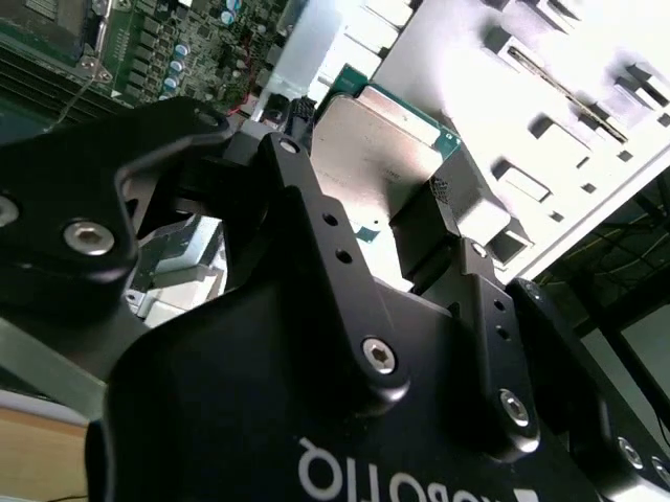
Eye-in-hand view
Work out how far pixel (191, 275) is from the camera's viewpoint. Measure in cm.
About 26 cm from the camera.
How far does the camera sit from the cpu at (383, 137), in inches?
6 in.
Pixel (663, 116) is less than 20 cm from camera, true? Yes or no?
no
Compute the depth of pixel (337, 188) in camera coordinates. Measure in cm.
I'd say 15 cm.
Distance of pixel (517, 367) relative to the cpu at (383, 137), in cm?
Looks like 9 cm.
